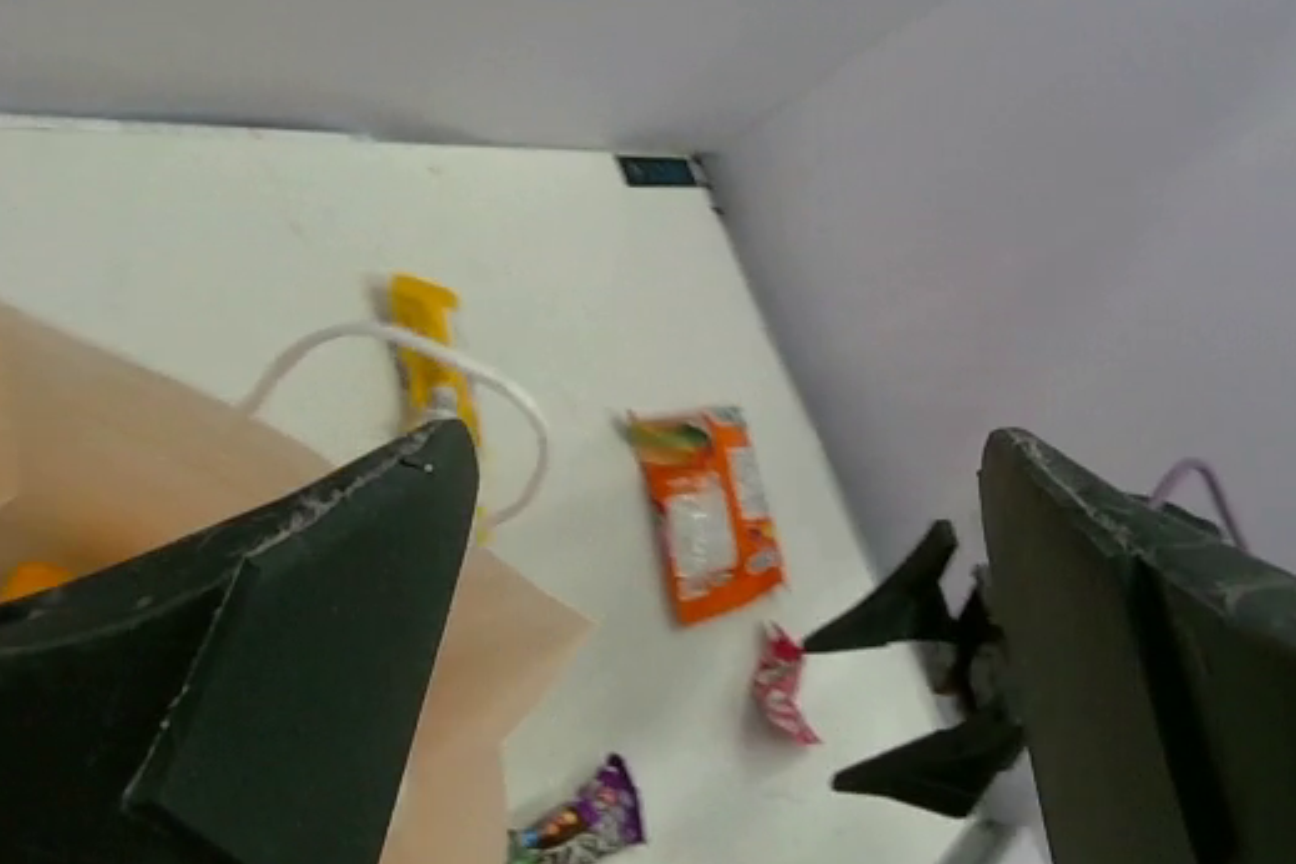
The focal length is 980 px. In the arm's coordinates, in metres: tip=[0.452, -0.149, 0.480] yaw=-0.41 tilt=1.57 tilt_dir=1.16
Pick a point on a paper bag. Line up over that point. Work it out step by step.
Paper bag: pixel (108, 458)
Spot straight below the gripper: left of the image
Error right in the image ~ -0.044 m (as if seen from straight overhead; perspective puts the point's pixel right of the landing spot)
Error up in the image ~ 0.087 m
Image right, in the arm's axes = (cos(yaw), sin(yaw)) = (cos(-0.41), sin(-0.41)) = (0.917, -0.399)
Image up, in the arm's axes = (-sin(yaw), cos(yaw)) = (0.399, 0.917)
Move = error right * image right + error up * image up = -0.044 * (0.917, -0.399) + 0.087 * (0.399, 0.917) = (-0.006, 0.097) m
New position = tip + move = (0.452, -0.149) + (-0.006, 0.097) = (0.446, -0.052) m
Distance to move = sqrt((-0.006)**2 + 0.097**2) = 0.097 m
Lined up to begin with (within 0.02 m)? 0.097 >= 0.02, so no
